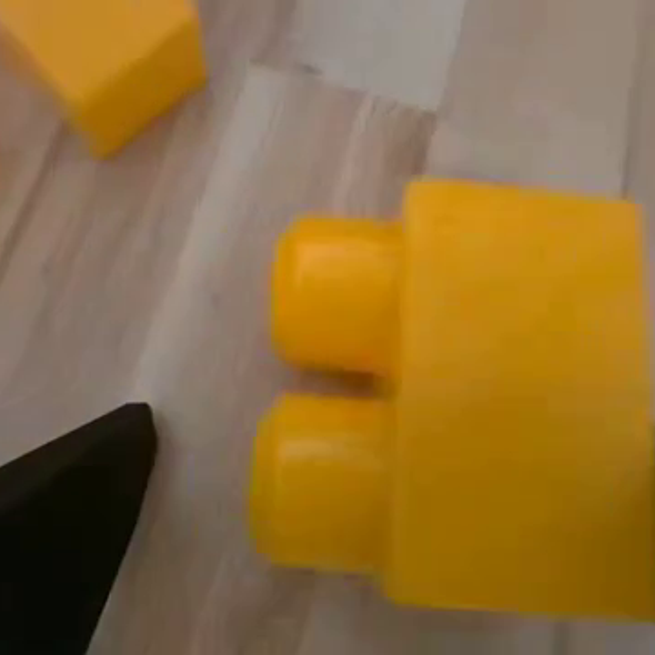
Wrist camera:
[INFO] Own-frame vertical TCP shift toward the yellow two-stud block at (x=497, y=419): up
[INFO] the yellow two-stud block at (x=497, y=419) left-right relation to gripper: right
